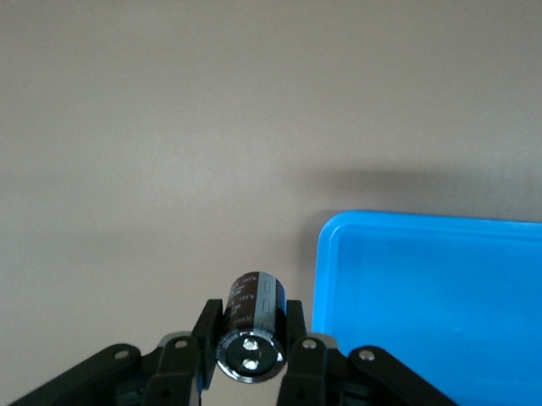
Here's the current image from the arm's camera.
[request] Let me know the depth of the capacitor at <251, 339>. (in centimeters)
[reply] 12.9
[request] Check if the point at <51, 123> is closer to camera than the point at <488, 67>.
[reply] Nope
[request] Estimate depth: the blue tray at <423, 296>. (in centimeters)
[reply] 37.8
